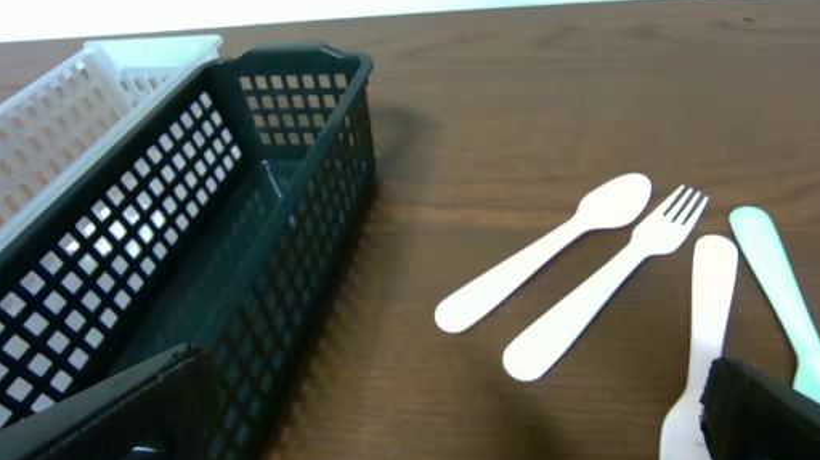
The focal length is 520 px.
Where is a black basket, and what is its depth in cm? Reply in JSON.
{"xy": [180, 250], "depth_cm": 32.9}
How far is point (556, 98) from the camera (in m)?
0.430
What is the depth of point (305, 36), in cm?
58.6
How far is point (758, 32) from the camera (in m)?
0.473
